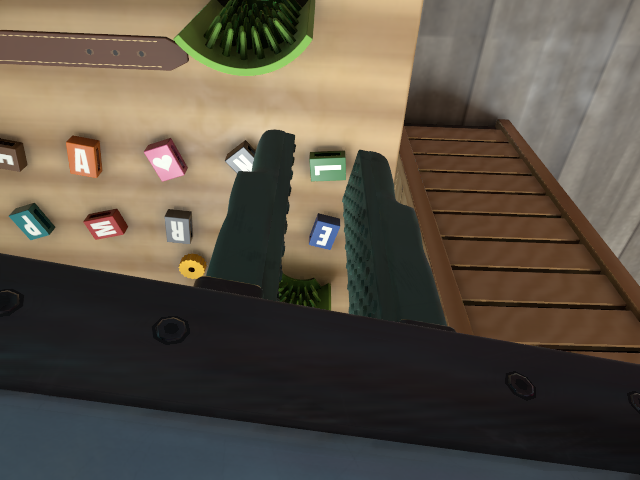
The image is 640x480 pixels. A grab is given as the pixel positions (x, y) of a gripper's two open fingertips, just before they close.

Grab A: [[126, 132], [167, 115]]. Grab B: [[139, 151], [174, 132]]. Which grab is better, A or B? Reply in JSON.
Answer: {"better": "B", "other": "misses"}

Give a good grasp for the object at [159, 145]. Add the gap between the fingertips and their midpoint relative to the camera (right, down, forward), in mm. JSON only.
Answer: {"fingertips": [[144, 165], [191, 150]], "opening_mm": 46, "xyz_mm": [-129, -69, 381]}

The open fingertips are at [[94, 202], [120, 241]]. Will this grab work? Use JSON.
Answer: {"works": true}

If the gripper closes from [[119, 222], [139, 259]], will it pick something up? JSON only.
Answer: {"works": false, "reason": "finger_hits_object"}

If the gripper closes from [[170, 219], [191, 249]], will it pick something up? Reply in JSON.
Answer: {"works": false, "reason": "finger_hits_object"}

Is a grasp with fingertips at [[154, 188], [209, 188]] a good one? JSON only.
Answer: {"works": false, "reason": "misses"}

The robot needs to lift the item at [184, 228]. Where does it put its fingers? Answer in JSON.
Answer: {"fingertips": [[157, 222], [204, 227]]}

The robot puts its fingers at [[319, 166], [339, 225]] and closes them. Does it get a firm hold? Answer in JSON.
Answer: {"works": false, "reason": "finger_hits_object"}

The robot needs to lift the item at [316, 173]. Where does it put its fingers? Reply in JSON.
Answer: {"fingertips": [[327, 139], [328, 185]]}

